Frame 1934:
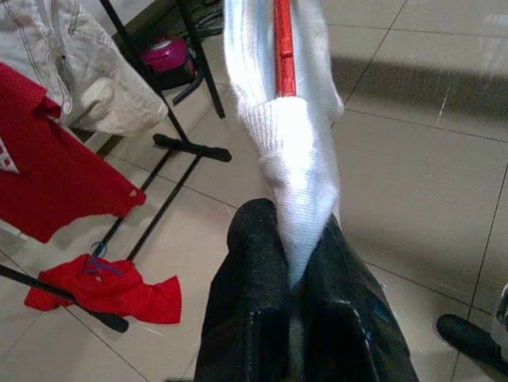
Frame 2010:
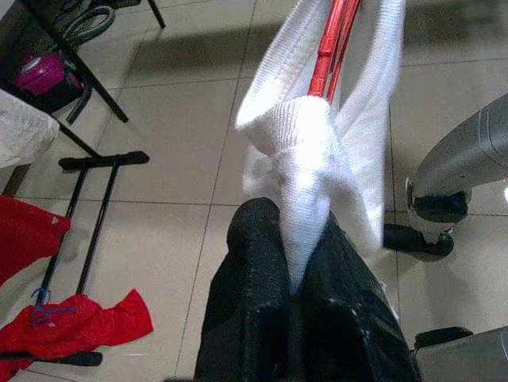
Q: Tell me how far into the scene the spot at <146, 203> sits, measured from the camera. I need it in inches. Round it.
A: around 41 in
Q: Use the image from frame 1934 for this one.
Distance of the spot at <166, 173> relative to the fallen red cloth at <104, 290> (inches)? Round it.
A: around 18 in
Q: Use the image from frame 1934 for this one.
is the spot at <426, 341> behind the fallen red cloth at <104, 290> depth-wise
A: no
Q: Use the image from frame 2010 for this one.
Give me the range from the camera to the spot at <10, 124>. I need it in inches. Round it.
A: around 29 in
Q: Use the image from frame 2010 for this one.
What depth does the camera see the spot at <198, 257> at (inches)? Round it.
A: around 37 in
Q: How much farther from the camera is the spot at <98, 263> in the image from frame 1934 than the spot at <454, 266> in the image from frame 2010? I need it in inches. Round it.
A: 8 in
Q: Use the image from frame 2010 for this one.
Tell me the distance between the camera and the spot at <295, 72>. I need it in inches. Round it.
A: around 5 in
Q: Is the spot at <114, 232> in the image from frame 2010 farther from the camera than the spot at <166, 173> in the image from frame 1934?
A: no
